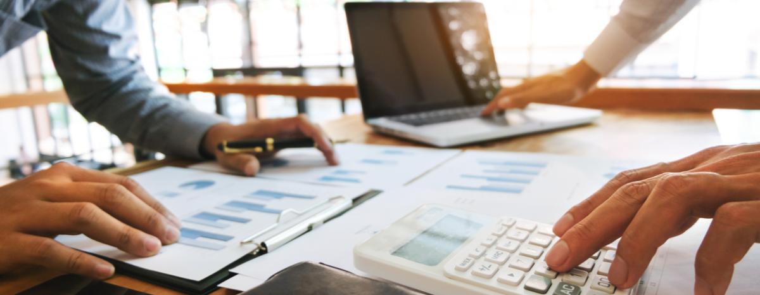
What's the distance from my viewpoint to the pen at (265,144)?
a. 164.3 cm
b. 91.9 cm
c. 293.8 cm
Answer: b. 91.9 cm
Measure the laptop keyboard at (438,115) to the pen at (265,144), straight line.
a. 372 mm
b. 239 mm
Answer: a. 372 mm
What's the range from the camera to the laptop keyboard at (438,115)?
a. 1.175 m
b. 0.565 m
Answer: a. 1.175 m
